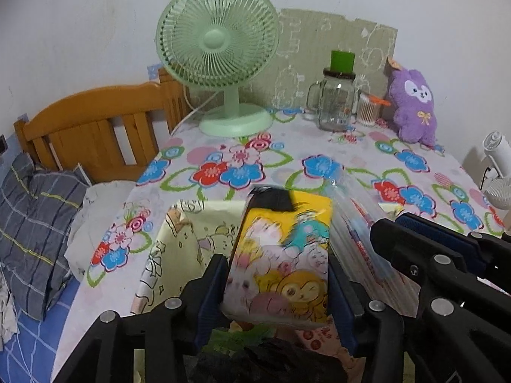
Input: How about the yellow cartoon-print tissue pack, does it exceed 4 in across?
Output: Nope
Input: Depth estimate for the yellow cartoon-print tissue pack, please. Use inches. Round it.
Output: Roughly 4 in
Input: Could you estimate how far the green fan is from the camera? Use inches. Round it.
Output: Roughly 11 in
